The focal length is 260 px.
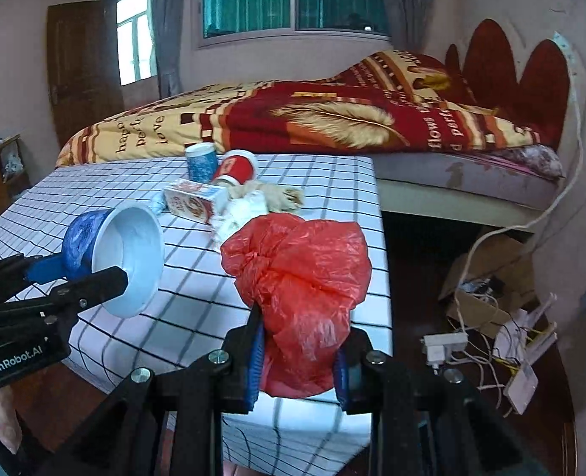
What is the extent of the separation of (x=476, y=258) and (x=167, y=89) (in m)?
2.411

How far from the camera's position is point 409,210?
687 millimetres

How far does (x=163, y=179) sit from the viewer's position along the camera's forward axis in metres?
0.524

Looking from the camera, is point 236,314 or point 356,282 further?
point 236,314

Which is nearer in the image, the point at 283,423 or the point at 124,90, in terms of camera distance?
the point at 283,423

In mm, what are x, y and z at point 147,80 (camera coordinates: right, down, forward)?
(-1557, -1685, 2090)

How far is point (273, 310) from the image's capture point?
0.093 m

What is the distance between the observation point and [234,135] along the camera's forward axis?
61.3 centimetres

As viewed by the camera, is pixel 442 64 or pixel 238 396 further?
pixel 442 64

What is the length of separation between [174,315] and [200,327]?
0.035 m

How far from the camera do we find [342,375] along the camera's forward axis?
2.82 inches

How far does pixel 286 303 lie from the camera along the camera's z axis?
0.303ft

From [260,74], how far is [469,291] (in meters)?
1.998

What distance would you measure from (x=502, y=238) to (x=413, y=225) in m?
0.432

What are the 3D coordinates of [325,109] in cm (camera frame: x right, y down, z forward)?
(8.4, -33.0, 60.6)

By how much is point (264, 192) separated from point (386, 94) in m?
0.828

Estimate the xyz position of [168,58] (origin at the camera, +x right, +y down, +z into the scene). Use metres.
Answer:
(-1.044, -1.511, 1.616)

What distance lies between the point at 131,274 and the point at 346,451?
263mm

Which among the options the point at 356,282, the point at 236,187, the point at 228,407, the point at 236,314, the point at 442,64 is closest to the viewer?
the point at 228,407

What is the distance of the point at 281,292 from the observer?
96 mm

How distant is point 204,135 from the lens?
2.055 feet

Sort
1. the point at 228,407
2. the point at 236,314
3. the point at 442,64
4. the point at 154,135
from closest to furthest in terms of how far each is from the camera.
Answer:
the point at 228,407, the point at 236,314, the point at 154,135, the point at 442,64

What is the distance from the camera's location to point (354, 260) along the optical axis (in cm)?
10.1
